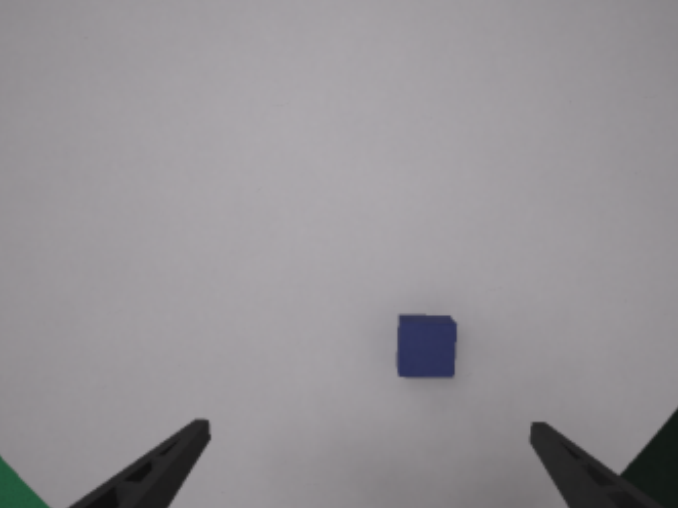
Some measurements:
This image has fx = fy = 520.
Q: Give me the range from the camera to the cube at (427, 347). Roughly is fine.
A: The cube at (427, 347) sits 24 cm from the camera.
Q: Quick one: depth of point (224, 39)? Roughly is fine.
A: By my estimate, point (224, 39) is 27 cm from the camera.
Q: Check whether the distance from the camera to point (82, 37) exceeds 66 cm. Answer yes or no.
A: No
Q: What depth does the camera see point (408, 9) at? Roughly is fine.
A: The depth at point (408, 9) is 27 cm.
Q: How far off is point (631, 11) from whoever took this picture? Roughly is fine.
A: The depth at point (631, 11) is 26 cm.
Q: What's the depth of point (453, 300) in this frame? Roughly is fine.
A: Measured from the camera, point (453, 300) is 27 cm away.
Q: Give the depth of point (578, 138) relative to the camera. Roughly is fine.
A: The camera sees point (578, 138) at a depth of 26 cm.
